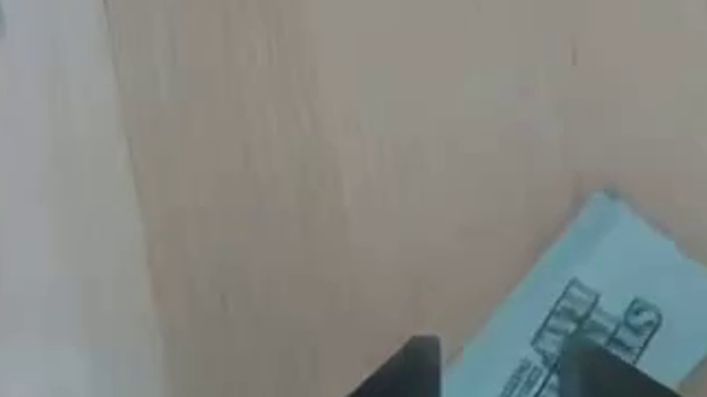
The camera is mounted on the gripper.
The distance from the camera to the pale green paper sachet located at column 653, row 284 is 12.8 centimeters.
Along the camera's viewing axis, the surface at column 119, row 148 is 16.6 centimeters out.
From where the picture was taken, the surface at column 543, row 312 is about 13.4 centimeters away.
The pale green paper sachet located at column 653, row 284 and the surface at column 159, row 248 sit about 10.5 centimeters from each other.
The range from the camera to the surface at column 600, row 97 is 13.3 centimeters.
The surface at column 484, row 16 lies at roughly 14.1 centimeters from the camera.
